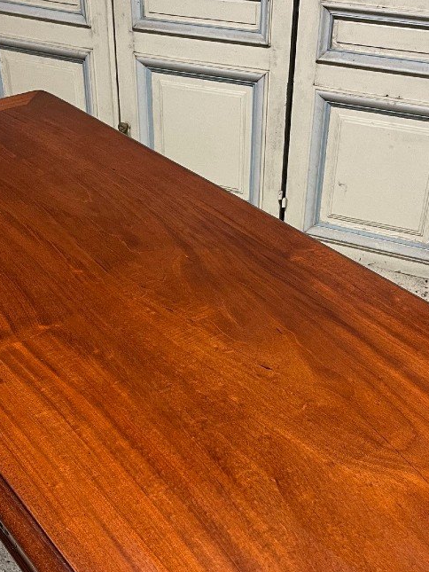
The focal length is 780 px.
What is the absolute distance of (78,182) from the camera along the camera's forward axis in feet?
5.60

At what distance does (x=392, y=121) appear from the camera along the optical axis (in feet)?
8.49

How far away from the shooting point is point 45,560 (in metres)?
0.86

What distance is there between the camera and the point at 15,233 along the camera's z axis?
4.92ft

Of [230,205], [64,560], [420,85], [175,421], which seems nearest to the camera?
[64,560]

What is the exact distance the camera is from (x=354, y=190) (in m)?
2.75

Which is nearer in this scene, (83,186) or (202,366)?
(202,366)

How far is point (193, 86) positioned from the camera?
2.85 meters

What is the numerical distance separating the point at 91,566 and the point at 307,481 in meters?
0.29

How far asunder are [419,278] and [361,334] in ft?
5.28

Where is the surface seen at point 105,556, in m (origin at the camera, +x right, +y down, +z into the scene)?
(-0.12, 0.31, 0.85)

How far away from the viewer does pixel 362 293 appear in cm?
136

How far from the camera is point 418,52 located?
2.46 metres

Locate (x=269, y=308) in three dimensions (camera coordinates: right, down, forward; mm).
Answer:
(90, 38, 1310)

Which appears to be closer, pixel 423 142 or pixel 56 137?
pixel 56 137

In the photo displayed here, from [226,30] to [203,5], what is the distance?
0.11m

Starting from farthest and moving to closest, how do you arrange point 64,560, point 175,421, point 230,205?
1. point 230,205
2. point 175,421
3. point 64,560

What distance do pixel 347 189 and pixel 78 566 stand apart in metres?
2.11

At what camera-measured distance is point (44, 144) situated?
1.88m

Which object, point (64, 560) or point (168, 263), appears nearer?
point (64, 560)

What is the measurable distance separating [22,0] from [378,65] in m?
1.37

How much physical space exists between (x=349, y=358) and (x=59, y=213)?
0.69 m

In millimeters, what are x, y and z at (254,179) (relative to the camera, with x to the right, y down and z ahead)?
(144, -380, 2898)
